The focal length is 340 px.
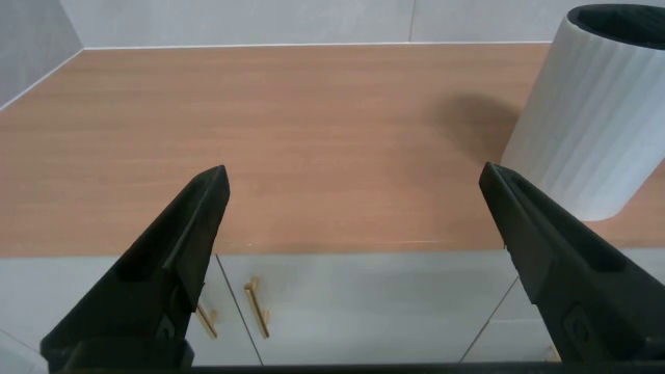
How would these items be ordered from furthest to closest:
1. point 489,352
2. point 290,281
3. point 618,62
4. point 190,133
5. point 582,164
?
point 489,352 → point 190,133 → point 290,281 → point 582,164 → point 618,62

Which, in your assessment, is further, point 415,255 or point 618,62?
point 415,255

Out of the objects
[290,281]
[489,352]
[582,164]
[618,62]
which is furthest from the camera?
[489,352]

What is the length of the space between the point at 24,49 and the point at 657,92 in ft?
3.29

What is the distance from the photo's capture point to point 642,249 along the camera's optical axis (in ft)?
1.39

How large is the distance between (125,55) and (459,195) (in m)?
0.81

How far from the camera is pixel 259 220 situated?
427 millimetres

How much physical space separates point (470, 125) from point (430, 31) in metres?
0.37

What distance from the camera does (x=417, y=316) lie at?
570 mm

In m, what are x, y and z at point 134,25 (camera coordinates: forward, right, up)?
(0.790, -0.462, 0.394)

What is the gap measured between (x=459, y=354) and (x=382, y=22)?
0.79 metres

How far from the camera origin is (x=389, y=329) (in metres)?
0.62

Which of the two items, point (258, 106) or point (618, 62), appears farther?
point (258, 106)

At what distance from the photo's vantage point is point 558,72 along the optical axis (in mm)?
360

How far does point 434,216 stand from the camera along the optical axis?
0.43 m

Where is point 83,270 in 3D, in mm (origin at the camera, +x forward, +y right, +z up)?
(418, -308, -98)

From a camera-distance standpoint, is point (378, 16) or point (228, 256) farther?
point (378, 16)

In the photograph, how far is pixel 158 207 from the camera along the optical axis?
0.44 meters

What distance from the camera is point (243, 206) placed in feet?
1.46

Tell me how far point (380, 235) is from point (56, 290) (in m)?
0.45

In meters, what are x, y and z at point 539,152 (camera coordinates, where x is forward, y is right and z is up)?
(0.404, 0.252, 0.048)

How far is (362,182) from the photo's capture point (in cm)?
48.0

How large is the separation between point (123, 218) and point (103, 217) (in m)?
0.03
